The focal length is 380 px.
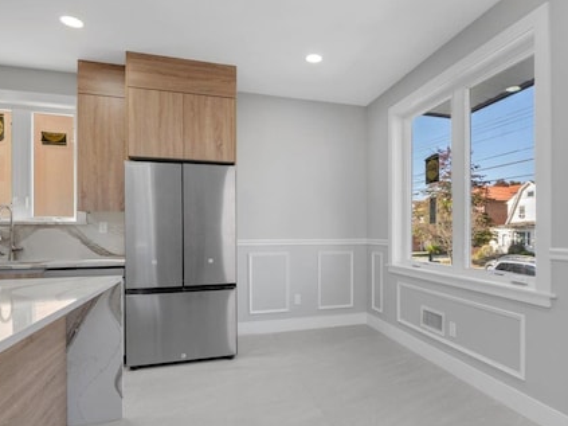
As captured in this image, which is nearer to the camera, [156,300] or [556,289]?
[556,289]

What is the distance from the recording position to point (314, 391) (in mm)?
2587

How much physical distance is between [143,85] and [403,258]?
2.93 m

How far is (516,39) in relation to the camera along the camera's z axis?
7.46ft

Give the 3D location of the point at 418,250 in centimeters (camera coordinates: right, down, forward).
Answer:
(136, 38, 369)

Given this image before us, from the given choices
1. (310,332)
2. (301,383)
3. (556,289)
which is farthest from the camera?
(310,332)

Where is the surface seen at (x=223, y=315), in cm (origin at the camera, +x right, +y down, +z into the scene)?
(-52, 91, 342)

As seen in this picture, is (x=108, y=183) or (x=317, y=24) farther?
(x=108, y=183)

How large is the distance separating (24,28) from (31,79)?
89 cm

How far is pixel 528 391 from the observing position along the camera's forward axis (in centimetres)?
208

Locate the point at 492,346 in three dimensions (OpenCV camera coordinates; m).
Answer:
(1.40, 0.89, 2.38)

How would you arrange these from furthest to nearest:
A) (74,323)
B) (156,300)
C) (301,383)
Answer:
(156,300) → (301,383) → (74,323)

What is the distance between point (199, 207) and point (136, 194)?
1.66 ft

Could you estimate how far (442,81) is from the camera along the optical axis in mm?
3012

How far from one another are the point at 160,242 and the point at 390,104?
2.64 metres

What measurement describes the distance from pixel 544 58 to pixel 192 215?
9.07 ft

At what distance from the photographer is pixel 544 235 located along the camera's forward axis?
6.60 ft

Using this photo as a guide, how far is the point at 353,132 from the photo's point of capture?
4534 mm

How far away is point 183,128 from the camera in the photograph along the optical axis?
11.4 feet

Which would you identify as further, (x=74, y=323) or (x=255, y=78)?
(x=255, y=78)

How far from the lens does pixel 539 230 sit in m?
2.06

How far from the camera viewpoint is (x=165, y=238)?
3.34m

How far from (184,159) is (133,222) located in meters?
0.69
